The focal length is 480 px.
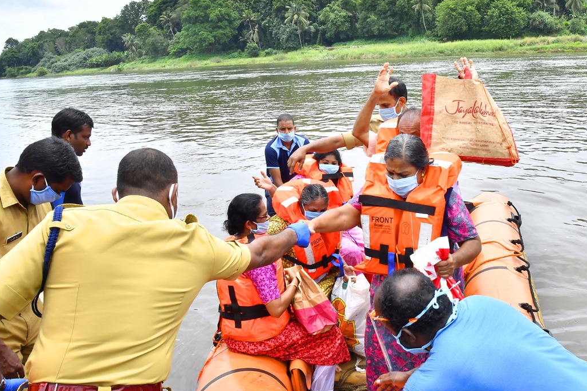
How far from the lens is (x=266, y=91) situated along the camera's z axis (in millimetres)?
25006

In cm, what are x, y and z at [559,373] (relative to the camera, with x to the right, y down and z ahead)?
(104, 70, 182)

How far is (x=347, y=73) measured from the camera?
30.7 metres

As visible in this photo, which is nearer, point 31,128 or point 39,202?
point 39,202

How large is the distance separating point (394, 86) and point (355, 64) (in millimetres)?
35321

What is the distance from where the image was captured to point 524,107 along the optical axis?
14.8m

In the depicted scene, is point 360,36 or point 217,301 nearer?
point 217,301

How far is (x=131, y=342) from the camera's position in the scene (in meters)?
1.86

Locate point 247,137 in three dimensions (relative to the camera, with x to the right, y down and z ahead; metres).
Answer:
(-1.36, -1.72, 14.44)

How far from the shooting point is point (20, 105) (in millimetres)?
29188

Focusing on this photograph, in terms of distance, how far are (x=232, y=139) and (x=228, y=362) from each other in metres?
11.5

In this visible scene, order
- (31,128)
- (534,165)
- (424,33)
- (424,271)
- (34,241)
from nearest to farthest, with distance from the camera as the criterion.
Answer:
(34,241)
(424,271)
(534,165)
(31,128)
(424,33)

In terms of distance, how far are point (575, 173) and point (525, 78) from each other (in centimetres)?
1405

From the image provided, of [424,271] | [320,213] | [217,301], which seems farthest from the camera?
[217,301]

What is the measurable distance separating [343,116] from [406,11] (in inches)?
1860

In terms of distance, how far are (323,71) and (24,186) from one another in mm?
32324

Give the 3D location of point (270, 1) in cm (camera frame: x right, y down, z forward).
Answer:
(-322, -2763, 6957)

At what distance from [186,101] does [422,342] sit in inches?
925

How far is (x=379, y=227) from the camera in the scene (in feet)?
10.3

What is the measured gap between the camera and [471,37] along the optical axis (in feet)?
162

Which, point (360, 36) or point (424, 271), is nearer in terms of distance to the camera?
point (424, 271)

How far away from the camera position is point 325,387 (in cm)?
359

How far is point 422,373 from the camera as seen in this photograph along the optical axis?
185 cm
